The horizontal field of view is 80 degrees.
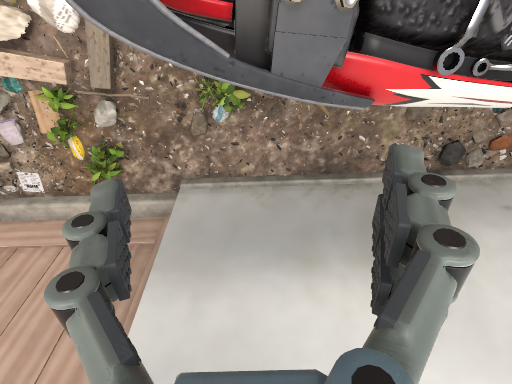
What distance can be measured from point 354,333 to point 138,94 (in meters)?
0.95

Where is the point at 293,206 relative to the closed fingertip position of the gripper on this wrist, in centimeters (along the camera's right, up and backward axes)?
(13.3, -5.1, -93.4)

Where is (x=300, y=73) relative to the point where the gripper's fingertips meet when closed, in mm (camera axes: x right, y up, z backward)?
(43, 109, -138)

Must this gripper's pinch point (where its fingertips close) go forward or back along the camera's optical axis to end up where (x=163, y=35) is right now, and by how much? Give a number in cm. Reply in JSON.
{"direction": "forward", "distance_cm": 8.5}

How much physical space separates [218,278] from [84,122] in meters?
0.74

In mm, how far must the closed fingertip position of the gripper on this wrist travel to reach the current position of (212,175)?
1086

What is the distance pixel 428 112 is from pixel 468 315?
2.182 ft

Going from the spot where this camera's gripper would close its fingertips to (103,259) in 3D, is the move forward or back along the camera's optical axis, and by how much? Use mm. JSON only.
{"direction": "back", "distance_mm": 47}

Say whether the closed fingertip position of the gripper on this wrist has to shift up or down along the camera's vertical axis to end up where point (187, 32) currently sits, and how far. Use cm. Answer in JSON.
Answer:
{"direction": "up", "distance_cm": 12.0}

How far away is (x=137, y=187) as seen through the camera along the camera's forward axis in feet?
4.08

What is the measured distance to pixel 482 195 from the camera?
3.595 ft

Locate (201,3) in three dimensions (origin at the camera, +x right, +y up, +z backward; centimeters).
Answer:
(-4.7, 16.2, -26.4)

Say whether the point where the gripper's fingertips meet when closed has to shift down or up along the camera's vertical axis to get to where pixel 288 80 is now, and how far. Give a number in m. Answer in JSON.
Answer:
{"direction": "up", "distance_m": 0.100}

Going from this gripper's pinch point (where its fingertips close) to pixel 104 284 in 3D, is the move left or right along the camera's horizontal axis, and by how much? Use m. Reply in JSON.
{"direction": "left", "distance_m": 0.048}

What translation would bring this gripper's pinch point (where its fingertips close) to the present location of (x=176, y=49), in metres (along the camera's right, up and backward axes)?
(-0.061, 0.111, -0.094)

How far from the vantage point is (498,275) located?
80.4 cm

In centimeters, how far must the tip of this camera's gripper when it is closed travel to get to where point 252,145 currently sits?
101.0

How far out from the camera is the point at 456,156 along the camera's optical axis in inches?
44.41

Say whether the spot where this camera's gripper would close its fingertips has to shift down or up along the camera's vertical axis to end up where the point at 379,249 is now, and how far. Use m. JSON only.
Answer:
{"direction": "down", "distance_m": 0.023}

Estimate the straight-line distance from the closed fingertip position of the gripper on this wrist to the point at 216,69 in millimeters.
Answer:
156
